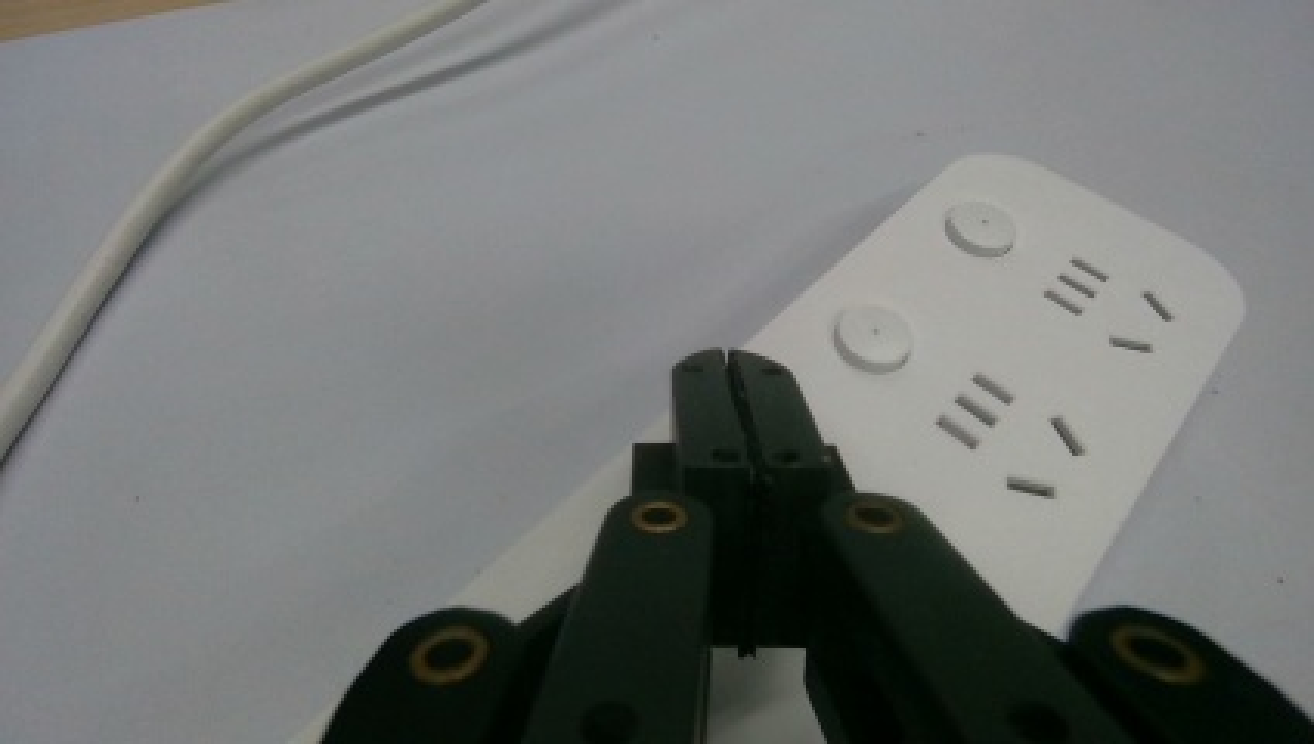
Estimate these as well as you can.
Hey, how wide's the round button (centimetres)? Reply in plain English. It measures about 1.5cm.
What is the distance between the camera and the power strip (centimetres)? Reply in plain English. Maybe 12.7cm.
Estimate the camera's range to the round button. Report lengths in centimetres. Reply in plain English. I'd estimate 12.6cm.
